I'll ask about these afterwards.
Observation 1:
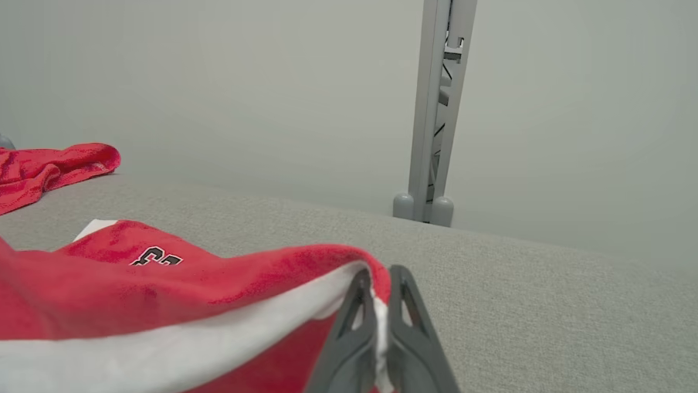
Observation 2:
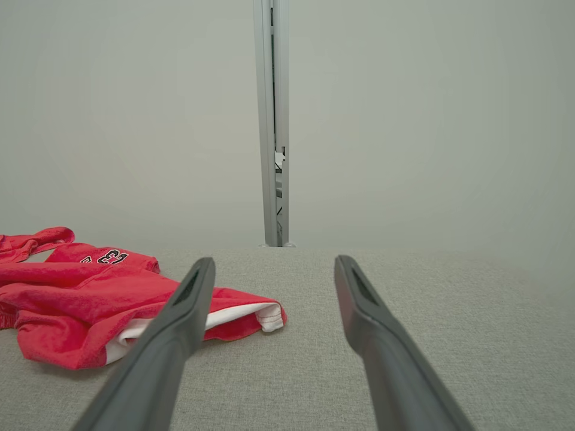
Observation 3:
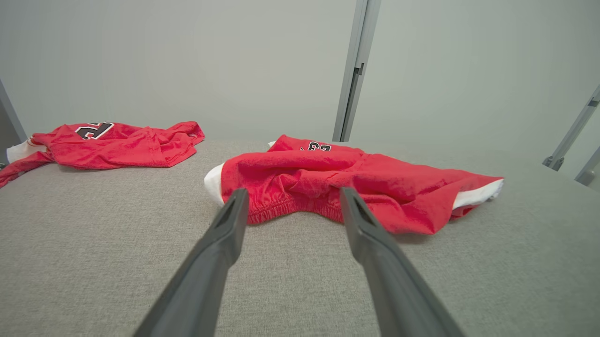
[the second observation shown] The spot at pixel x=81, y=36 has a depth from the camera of 63.4 centimetres.
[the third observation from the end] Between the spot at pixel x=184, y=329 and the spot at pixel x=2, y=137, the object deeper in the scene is the spot at pixel x=2, y=137.
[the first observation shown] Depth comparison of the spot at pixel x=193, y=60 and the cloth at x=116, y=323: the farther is the spot at pixel x=193, y=60.
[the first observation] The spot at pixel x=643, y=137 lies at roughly 51.3 centimetres from the camera.
